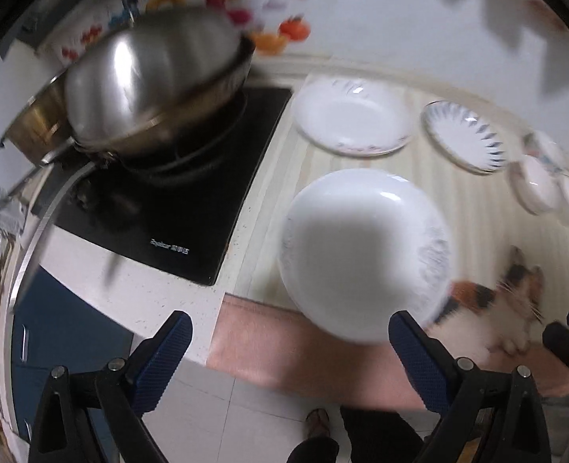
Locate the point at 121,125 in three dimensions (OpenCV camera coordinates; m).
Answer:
(-0.151, -0.100, 0.173)

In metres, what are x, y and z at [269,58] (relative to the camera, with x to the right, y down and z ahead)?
(-0.033, -0.351, 0.402)

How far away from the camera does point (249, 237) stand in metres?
0.268

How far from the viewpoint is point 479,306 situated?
20.7 cm

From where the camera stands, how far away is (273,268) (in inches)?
9.84

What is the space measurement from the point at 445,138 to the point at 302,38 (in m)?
0.319

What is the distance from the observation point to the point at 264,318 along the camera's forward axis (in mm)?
227

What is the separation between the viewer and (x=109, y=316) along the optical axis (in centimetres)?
23.4

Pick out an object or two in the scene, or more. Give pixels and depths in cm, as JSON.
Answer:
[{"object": "black cooktop", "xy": [193, 195], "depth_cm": 29.3}, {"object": "blue-rayed plate", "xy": [464, 135], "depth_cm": 33.3}, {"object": "lid", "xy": [153, 80], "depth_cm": 16.3}]

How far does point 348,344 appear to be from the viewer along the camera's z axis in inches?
8.22

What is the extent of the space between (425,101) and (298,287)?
1.434ft

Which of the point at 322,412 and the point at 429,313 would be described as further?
the point at 322,412

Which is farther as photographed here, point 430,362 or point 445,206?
point 445,206

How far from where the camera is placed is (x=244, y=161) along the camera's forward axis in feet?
1.028

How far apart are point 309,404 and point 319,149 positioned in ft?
2.949

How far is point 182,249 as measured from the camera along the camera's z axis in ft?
0.854

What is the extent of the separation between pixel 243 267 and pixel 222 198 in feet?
0.299
